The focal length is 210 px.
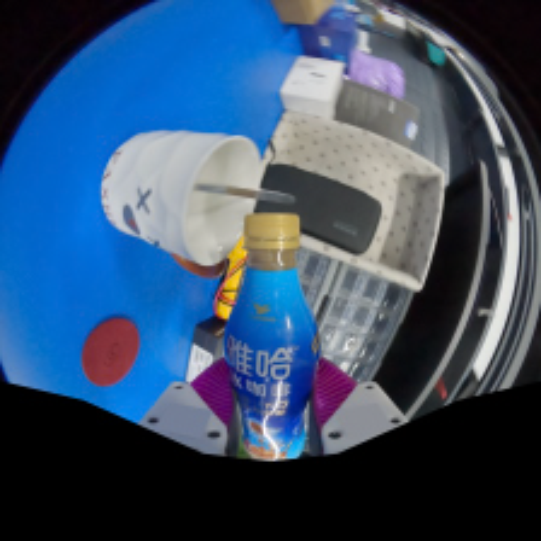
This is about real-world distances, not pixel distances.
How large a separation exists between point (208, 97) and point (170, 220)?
0.562ft

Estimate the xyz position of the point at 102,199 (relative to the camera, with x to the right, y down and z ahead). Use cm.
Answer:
(-11.1, -4.6, 9.8)

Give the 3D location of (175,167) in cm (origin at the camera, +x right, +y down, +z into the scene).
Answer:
(-4.4, -4.6, 8.1)

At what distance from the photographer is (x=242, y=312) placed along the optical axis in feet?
0.325

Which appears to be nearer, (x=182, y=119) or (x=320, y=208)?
(x=182, y=119)

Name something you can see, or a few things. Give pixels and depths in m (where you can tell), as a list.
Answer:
- clutter [339, 85]
- blue bottle [269, 351]: 0.092 m
- white cup [175, 189]: 0.080 m

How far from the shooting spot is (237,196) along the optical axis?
154mm

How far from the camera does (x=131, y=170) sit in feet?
0.287

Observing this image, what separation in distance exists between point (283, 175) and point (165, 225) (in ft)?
0.984

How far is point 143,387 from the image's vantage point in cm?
22.2

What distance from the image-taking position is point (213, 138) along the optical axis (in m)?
0.088

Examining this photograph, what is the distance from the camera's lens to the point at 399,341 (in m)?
0.458

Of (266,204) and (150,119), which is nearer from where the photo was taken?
(150,119)

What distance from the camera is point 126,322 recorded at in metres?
0.171

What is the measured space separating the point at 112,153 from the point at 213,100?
13.0 centimetres

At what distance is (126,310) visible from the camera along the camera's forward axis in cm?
17.2

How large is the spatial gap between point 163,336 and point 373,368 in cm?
43.2
